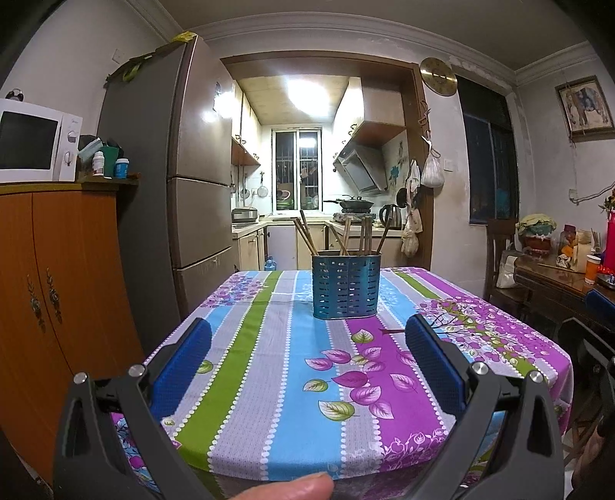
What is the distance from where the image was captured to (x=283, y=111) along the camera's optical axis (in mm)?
2811

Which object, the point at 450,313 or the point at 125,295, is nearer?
the point at 450,313

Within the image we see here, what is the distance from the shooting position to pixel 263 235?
114.76 inches

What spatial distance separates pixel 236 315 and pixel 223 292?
18.0cm

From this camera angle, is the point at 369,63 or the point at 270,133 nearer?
the point at 369,63

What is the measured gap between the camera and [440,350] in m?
0.08

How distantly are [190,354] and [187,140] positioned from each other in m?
0.95

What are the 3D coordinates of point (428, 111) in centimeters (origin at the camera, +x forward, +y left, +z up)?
(130.0, -86.2, 102.5)

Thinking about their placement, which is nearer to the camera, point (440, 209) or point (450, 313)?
point (450, 313)

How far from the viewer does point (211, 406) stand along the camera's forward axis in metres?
0.24

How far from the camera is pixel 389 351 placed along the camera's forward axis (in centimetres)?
36.2

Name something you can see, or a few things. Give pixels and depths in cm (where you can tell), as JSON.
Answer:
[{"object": "orange cabinet", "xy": [58, 289]}, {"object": "wooden side table", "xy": [557, 285]}, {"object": "blue perforated utensil holder", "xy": [346, 285], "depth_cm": 49.0}, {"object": "tall fridge", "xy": [192, 192], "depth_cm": 86.4}]

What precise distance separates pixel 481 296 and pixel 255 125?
3263mm

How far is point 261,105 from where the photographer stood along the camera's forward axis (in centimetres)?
255.4

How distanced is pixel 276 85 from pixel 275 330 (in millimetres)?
2573

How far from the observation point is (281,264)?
10.733 ft

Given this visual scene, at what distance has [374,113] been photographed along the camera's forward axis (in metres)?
1.58

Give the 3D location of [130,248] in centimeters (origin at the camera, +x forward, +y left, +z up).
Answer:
(79.4, 75.0, 2.8)
